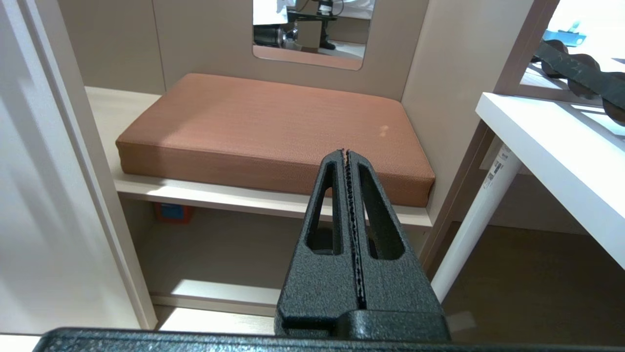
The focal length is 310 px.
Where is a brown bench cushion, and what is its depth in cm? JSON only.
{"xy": [273, 122], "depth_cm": 73.9}
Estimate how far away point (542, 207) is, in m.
1.188
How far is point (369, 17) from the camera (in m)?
0.870
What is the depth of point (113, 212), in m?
0.566
